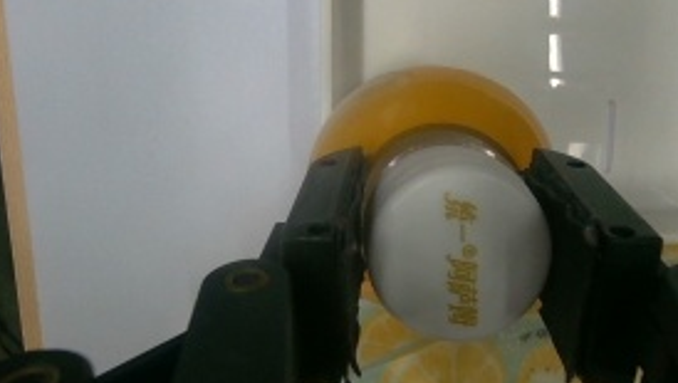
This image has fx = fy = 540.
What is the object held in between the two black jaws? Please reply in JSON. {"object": "bottle with a white cap"}
Let me know the depth of the bottle at pixel [451, 208]. approximately 3.4 inches
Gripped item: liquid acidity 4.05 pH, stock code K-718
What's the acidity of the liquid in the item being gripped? 4.05 pH
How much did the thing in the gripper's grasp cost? Can't tell from the photo.
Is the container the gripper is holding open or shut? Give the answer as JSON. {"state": "shut"}
I want to know how far the point at [107, 243] is from the camera. approximately 10.5 inches
